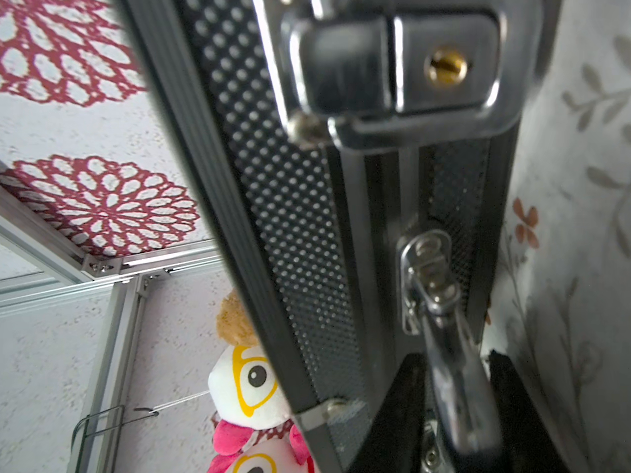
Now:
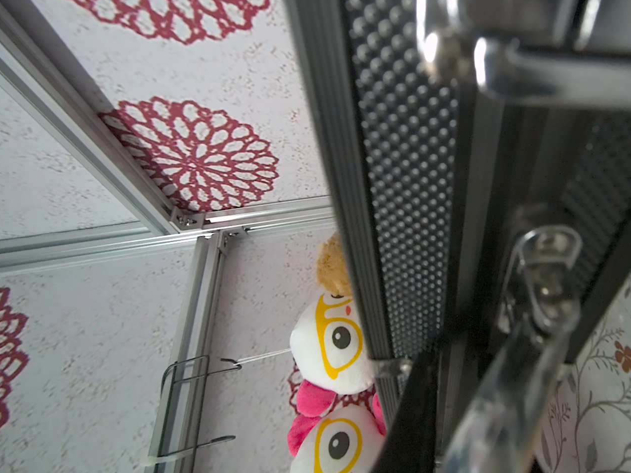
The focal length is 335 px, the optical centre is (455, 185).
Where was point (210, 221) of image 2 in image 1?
[129, 265]
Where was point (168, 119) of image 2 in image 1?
[72, 174]
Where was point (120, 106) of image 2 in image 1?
[16, 165]
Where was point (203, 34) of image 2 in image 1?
[102, 97]
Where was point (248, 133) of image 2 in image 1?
[161, 181]
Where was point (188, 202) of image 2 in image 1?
[103, 248]
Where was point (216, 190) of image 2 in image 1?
[133, 234]
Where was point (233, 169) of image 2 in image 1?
[149, 214]
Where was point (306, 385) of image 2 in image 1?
[223, 425]
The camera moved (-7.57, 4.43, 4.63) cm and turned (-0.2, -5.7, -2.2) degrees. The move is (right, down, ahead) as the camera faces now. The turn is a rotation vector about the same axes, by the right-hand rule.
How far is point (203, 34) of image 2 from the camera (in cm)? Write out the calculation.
In image 1: (102, 97)
Lens distortion: small, but non-square pixels can throw off triangulation
Depth by eye ≈ 35.1 cm
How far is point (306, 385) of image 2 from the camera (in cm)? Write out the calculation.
In image 1: (223, 425)
Lens distortion: small, but non-square pixels can throw off triangulation
Depth by eye ≈ 37.3 cm
